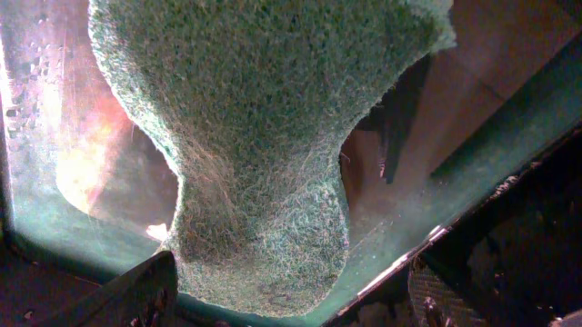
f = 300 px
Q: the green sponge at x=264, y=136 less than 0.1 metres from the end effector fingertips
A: yes
